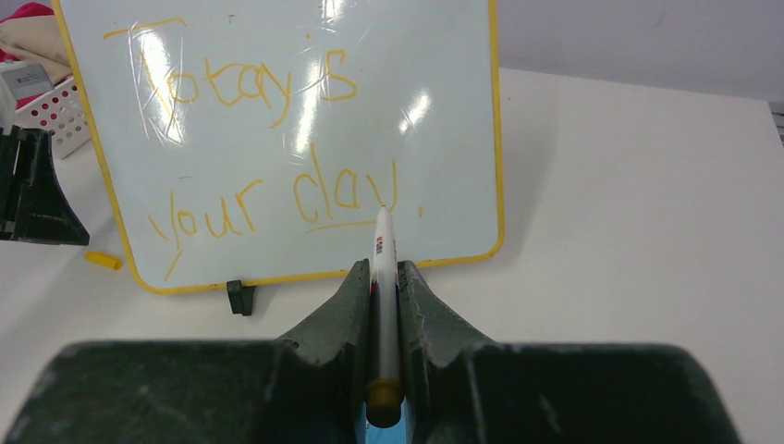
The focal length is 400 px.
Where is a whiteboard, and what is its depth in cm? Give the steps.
Location: (287, 115)
Edges: (96, 147), (499, 131)
Apparent size = √((499 - 96)² + (147 - 131)²) = 403 px
True size ≈ 34.7 cm
Depth = focal length × true size / apparent size = 400 × 34.7 / 403 = 34.4 cm
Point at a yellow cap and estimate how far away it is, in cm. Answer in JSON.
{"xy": [385, 388], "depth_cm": 9.0}
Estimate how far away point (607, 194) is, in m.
0.45
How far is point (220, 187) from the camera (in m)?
0.35
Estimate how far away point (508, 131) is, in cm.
52.7
